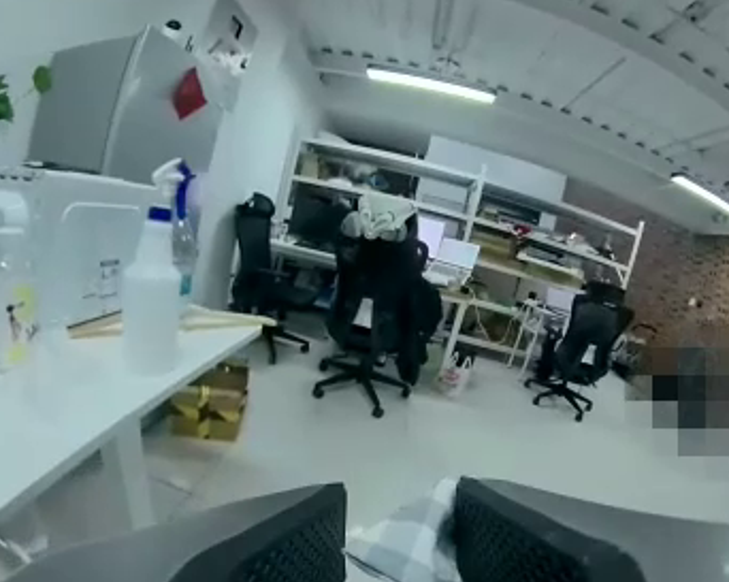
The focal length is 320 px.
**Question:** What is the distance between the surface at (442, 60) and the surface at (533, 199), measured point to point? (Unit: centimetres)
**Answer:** ~171.8 cm

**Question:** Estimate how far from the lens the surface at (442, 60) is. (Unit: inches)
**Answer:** ~87.7 in

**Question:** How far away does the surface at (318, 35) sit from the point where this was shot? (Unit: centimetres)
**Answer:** ~280.5 cm

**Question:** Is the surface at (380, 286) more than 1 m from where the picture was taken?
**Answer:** Yes

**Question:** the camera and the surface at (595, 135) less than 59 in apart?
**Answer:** No

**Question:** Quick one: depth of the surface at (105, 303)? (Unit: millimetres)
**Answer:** ~497 mm

